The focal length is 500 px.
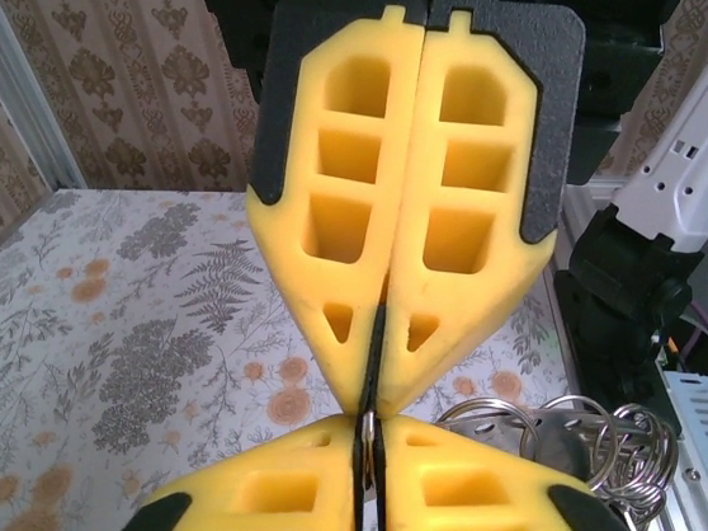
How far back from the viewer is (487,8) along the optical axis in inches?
3.18

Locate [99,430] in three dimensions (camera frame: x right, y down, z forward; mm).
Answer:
(-230, 148, 448)

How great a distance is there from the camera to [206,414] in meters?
0.454

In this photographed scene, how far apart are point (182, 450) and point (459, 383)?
0.254 meters

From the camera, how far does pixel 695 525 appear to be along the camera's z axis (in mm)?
360

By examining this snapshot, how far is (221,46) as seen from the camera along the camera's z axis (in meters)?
0.646

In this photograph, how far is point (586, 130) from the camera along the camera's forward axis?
12.2 cm

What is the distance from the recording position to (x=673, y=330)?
494 mm

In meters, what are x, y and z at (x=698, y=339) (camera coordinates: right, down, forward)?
(0.340, 0.073, 0.481)

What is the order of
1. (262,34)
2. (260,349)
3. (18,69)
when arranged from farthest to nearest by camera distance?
(18,69)
(260,349)
(262,34)

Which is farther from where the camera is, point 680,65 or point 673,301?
point 680,65

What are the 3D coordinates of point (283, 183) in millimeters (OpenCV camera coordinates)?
(-12, -13, 81)

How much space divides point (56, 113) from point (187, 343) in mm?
481

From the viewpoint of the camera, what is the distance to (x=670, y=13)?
0.103 metres

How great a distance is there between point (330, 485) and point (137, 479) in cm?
41.3

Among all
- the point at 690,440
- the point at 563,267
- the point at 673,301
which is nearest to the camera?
the point at 673,301

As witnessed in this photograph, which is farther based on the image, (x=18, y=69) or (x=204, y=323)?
(x=18, y=69)

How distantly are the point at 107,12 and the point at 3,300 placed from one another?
0.387 metres

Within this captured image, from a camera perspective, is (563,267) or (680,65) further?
(680,65)

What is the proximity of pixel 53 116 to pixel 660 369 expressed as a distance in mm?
867

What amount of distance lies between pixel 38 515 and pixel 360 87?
1.507 ft

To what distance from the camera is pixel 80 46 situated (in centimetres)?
67.2

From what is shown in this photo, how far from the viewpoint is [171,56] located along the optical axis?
0.665m
